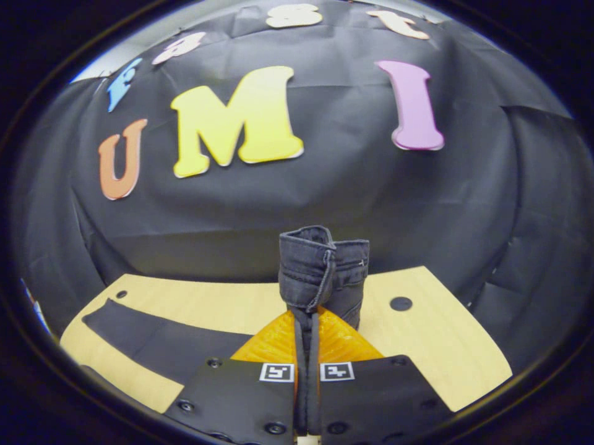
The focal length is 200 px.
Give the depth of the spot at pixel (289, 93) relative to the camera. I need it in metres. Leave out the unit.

0.384

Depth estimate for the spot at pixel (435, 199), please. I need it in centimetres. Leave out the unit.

44.8

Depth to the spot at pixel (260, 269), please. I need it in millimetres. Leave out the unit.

532

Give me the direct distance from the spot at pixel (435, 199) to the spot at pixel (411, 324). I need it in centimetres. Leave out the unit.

38.0

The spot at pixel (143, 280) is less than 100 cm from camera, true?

Yes

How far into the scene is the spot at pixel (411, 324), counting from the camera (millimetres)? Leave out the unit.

268

